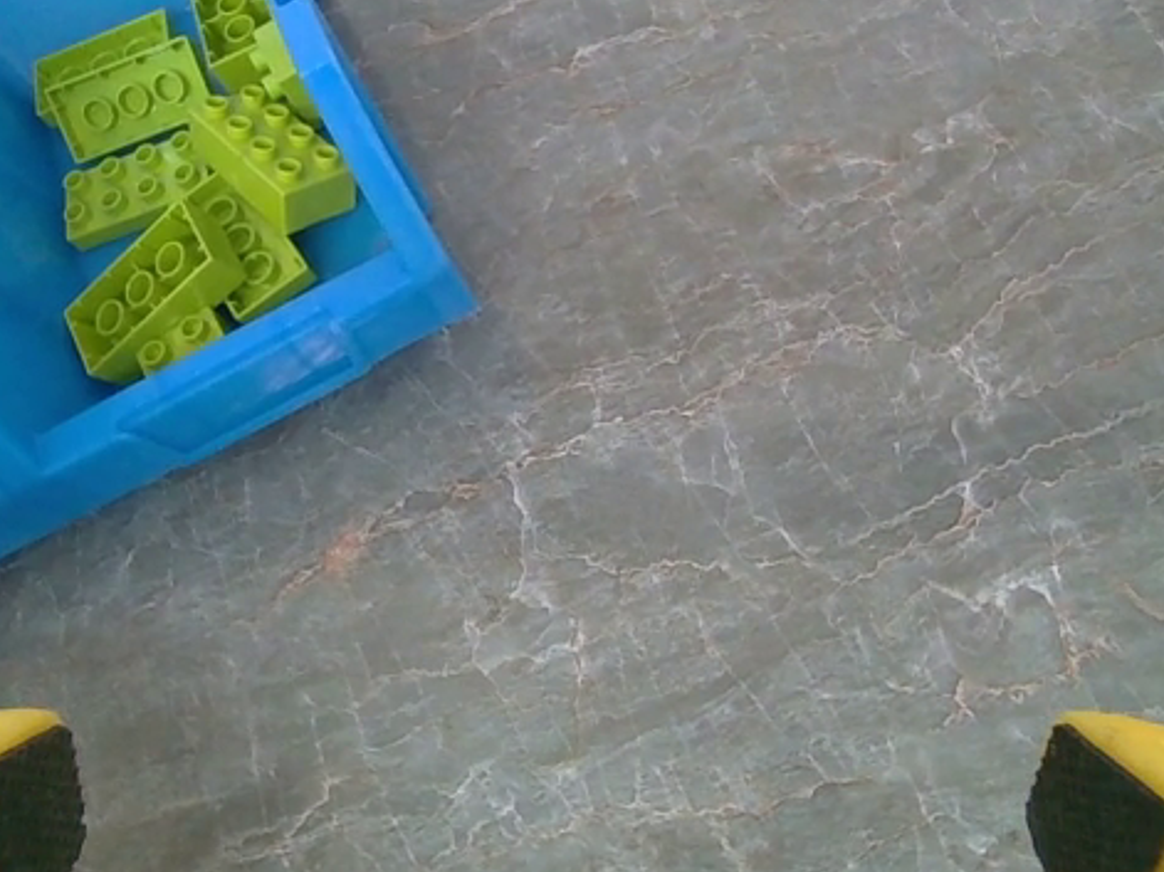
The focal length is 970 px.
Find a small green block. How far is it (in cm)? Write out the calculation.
Position in the image: (181, 270)
Endpoints: (82, 358), (221, 232)
Size in pixels = √((221 - 82)² + (358 - 232)²) = 188 px
Real size ≈ 6.9 cm
Depth = focal length × real size / size in pixels = 970 × 6.9 / 188 = 35.6 cm
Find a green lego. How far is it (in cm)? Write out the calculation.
Position in the image: (270, 154)
Endpoints: (240, 194), (302, 125)
Size in pixels = √((302 - 240)² + (194 - 125)²) = 93 px
Real size ≈ 3.5 cm
Depth = focal length × real size / size in pixels = 970 × 3.5 / 93 = 36.5 cm
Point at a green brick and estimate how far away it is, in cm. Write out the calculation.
Position in the image: (137, 35)
Endpoints: (38, 97), (161, 9)
Size in pixels = √((161 - 38)² + (97 - 9)²) = 151 px
Real size ≈ 6.4 cm
Depth = focal length × real size / size in pixels = 970 × 6.4 / 151 = 41.1 cm
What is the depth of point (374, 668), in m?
0.305
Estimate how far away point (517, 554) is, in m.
0.308
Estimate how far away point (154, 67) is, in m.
0.403
